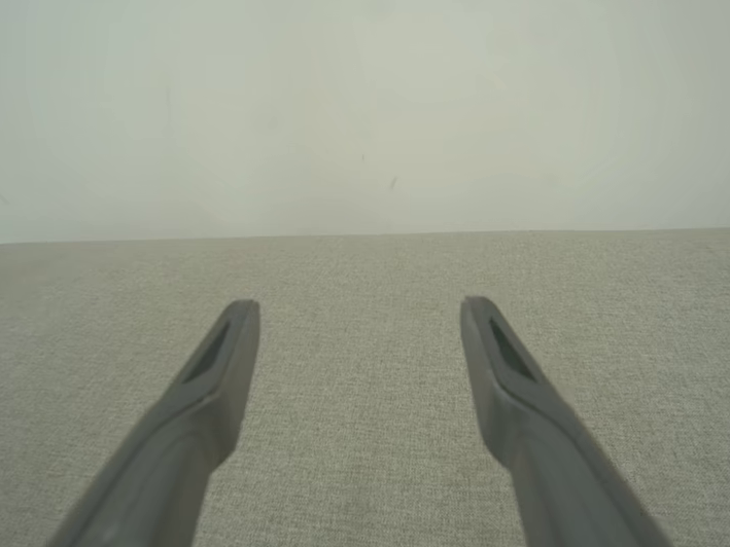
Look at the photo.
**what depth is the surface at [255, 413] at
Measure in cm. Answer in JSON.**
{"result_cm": 26.2}

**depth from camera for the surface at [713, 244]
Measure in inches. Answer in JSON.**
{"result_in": 15.4}

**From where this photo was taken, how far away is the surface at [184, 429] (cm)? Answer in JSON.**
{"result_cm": 8.0}

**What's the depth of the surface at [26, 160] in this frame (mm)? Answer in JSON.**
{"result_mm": 725}

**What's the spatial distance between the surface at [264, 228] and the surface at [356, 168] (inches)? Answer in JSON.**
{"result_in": 6.2}

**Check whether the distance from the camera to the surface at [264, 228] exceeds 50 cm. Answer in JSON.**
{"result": true}

